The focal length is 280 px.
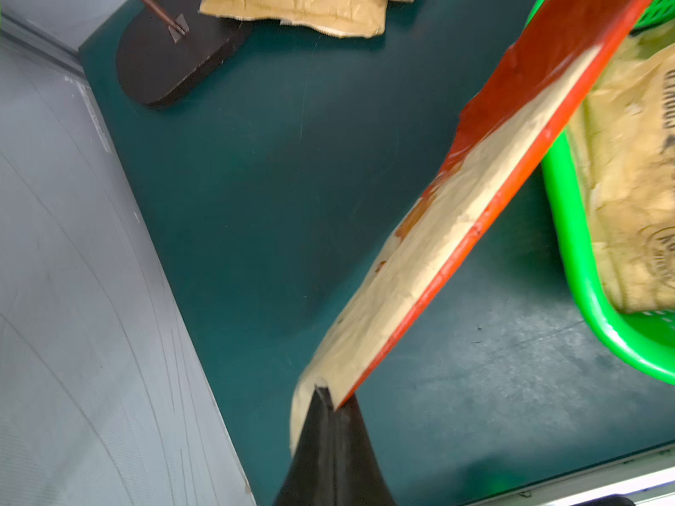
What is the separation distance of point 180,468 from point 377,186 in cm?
36.6

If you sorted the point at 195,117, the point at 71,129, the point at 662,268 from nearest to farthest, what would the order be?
the point at 662,268 < the point at 195,117 < the point at 71,129

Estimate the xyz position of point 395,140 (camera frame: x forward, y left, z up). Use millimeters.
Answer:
(294, -61, 111)

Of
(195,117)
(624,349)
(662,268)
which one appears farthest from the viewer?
(195,117)

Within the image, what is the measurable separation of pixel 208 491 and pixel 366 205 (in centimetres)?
36.1

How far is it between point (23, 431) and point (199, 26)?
1.350ft

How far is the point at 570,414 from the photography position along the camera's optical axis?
0.263 m

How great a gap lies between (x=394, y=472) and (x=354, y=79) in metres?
0.397

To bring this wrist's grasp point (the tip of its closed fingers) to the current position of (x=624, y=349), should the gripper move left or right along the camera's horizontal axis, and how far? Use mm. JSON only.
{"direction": "right", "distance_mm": 170}

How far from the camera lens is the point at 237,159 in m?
0.341

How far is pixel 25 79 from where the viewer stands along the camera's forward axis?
356 mm

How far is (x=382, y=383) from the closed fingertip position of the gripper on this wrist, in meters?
0.231

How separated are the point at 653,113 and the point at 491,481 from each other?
0.321m

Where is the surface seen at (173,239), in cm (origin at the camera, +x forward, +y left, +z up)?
(36.9, 21.5, 1.7)

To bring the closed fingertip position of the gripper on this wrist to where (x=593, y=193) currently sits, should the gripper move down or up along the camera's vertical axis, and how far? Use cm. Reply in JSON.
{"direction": "up", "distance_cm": 9.1}

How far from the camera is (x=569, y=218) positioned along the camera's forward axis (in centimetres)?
17.8

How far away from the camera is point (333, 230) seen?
0.315 meters

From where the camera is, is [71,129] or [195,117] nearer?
[195,117]

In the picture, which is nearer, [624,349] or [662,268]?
[624,349]

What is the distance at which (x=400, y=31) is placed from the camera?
28.9 cm

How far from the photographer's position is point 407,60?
0.946 ft

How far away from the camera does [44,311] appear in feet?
0.915

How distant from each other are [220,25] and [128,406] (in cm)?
41.2

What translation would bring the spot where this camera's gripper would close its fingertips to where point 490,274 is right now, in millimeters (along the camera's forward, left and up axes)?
(179, -148, 29)

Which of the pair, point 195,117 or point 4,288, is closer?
point 4,288

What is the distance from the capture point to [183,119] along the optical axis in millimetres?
359

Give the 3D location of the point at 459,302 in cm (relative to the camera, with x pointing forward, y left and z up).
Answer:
(28.4, -12.1, -4.5)
